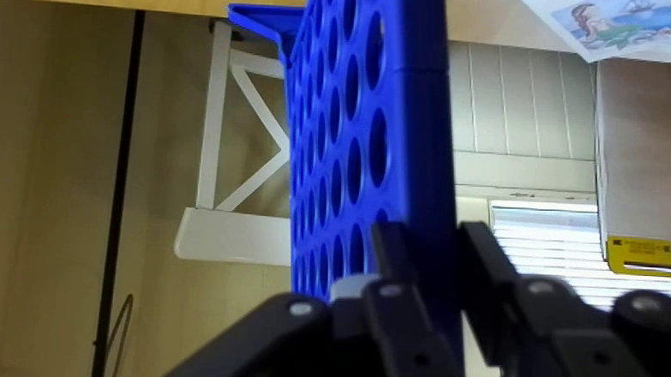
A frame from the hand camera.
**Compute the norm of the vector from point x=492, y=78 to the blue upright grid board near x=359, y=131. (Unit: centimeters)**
143 centimeters

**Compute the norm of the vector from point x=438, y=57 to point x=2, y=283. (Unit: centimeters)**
124 centimeters

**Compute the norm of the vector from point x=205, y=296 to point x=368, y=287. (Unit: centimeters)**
127 centimeters

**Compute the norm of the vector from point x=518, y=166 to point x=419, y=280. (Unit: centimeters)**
144 centimeters

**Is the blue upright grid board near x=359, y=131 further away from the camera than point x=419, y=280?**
yes

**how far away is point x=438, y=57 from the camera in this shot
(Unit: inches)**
6 inches

